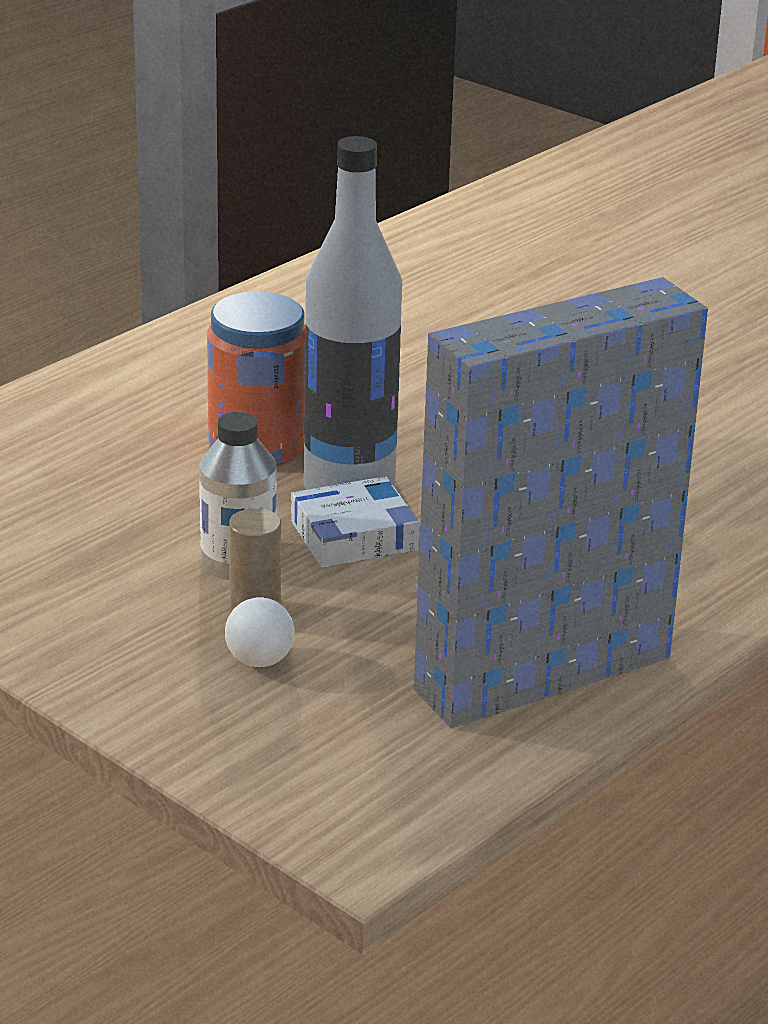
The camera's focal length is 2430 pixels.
Operator: What's the distance from my viewpoint to the cylinder at (254, 556)? Answer in a sentence.
Robot: From the viewpoint of this photo, the cylinder at (254, 556) is 1.79m away.
Operator: I need to know: is the point at (626, 512) over 1m from the camera? Reply YES or NO.
Robot: YES
Operator: What is the depth value of the box at (554, 496)? Answer in a sentence.
Robot: The estimated depth of the box at (554, 496) from the camera is 1.66m.
Operator: Do you think the point at (319, 230) or the bottle at (232, 486) is closer to the camera? Answer in a sentence.
Robot: The point at (319, 230) and the bottle at (232, 486) differ in depth, and the closer of them is the bottle at (232, 486).
